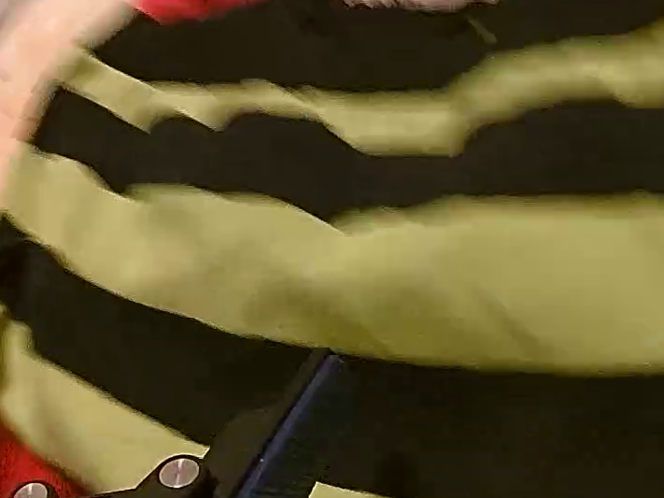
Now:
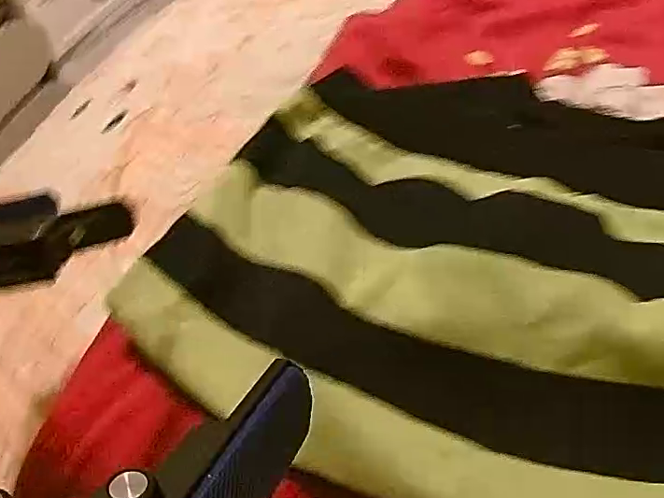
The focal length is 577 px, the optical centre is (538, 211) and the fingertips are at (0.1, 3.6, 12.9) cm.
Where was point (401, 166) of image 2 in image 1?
[159, 105]
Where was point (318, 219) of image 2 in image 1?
[64, 185]
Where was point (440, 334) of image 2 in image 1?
[150, 304]
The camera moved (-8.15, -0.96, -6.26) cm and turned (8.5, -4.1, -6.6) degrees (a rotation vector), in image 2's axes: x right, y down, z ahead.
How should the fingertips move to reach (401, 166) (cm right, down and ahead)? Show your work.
In image 1: (159, 105)
Lens distortion: too large to triangulate
Depth by eye ~ 30.7 cm
Right of the camera ~ -7.5 cm
Down from the camera ~ -2.4 cm
Offset = (right, down, depth) - fingertips = (-7.5, -2.4, 30.7) - (0.1, 3.6, 12.9) = (-7.6, -6.0, 17.8) cm
Would closing now pinch that exact spot? no
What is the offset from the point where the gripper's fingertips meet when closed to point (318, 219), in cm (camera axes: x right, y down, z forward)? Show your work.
In image 1: (64, 185)
Lens distortion: too large to triangulate
Depth by eye ~ 28.0 cm
Right of the camera ~ -11.2 cm
Down from the camera ~ 0.4 cm
Offset = (right, down, depth) - fingertips = (-11.2, 0.4, 28.0) - (0.1, 3.6, 12.9) = (-11.3, -3.2, 15.1) cm
Would closing now pinch that exact spot? no
